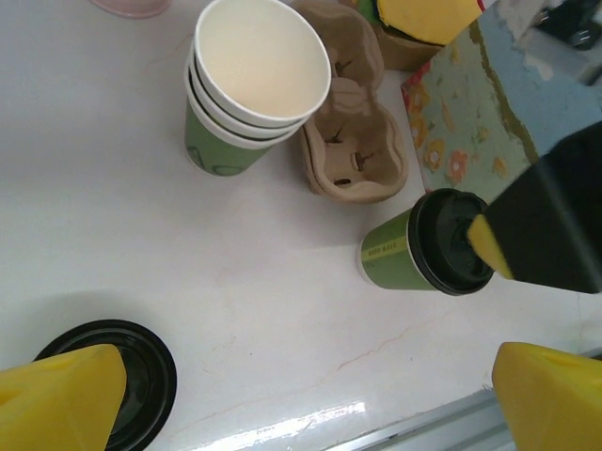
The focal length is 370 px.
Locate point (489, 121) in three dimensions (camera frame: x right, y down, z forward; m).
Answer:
(0.182, -0.100, 0.355)

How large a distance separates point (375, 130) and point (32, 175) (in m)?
0.304

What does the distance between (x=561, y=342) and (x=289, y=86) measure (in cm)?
48.3

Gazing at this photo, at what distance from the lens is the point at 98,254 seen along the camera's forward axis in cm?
28.9

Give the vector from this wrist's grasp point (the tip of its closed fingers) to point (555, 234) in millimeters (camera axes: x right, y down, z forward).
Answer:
(103, -31, 58)

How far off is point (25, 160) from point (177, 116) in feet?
0.410

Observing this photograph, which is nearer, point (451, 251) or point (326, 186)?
point (451, 251)

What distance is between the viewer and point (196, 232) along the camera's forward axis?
12.75 inches

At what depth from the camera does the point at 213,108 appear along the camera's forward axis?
22.2cm

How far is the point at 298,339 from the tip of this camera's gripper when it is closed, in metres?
0.256

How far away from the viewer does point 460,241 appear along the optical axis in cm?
28.4

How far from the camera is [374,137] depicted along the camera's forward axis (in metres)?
0.377

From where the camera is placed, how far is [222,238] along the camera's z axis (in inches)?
13.08

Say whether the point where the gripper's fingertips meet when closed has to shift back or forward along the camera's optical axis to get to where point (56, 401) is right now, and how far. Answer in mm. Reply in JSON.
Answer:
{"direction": "back", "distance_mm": 22}

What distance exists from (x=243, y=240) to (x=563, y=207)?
0.822 feet

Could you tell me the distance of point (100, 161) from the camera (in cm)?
30.5

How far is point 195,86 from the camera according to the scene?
224 mm

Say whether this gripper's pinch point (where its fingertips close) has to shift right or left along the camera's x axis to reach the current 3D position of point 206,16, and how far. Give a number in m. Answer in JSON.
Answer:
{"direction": "left", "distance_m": 0.057}

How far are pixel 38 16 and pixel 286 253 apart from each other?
0.296 metres

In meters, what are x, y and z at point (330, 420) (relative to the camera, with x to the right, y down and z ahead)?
(0.026, 0.178, 0.335)

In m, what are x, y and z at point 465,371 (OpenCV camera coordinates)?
(0.182, 0.163, 0.409)

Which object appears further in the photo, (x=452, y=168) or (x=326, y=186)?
(x=452, y=168)

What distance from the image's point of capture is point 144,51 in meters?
0.342

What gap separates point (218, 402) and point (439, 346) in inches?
9.51

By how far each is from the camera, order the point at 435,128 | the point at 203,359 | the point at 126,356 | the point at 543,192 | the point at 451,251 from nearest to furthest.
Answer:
the point at 543,192
the point at 126,356
the point at 451,251
the point at 203,359
the point at 435,128

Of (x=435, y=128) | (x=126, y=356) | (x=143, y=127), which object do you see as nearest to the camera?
(x=126, y=356)

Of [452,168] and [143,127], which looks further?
[452,168]
